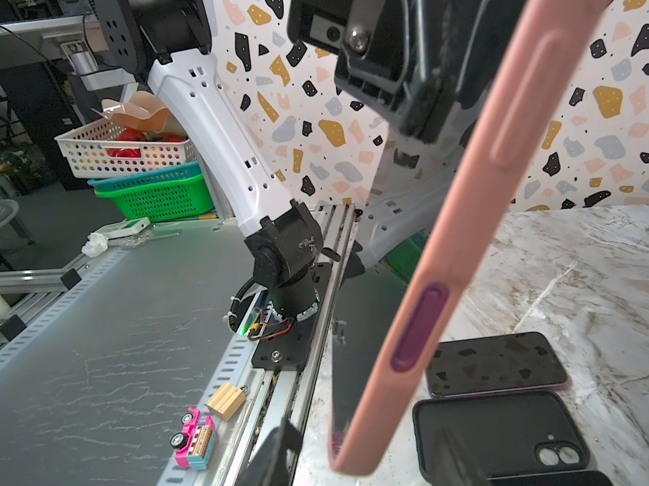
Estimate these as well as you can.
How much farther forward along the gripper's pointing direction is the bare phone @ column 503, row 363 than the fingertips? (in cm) about 22.5 centimetres
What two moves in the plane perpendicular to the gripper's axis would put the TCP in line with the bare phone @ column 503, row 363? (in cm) right: 16.2 centimetres and down: 19.6 centimetres
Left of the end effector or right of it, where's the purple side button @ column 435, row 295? right
